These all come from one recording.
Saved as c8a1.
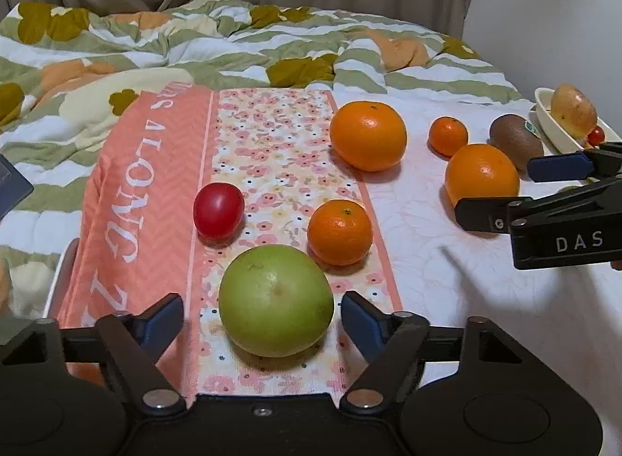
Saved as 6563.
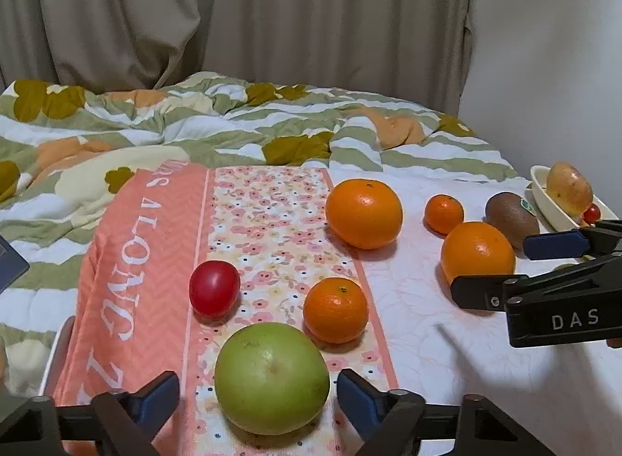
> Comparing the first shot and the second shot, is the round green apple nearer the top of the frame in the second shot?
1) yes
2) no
2
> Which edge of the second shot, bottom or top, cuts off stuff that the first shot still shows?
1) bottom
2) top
1
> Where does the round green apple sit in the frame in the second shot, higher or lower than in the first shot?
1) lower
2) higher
1
